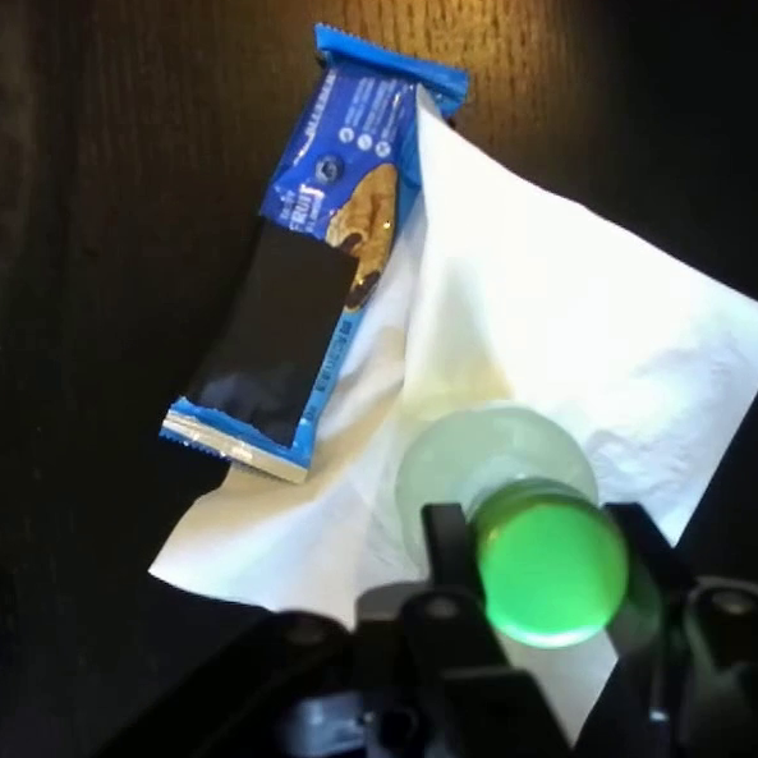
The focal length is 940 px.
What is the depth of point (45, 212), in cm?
31.1
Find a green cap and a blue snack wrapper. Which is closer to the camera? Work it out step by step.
Green cap: at (554, 573), depth ≈ 14.6 cm
Blue snack wrapper: at (325, 246), depth ≈ 29.7 cm
Comparison: 14.6 < 29.7
Answer: green cap
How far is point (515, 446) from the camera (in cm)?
20.3
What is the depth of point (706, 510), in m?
0.316
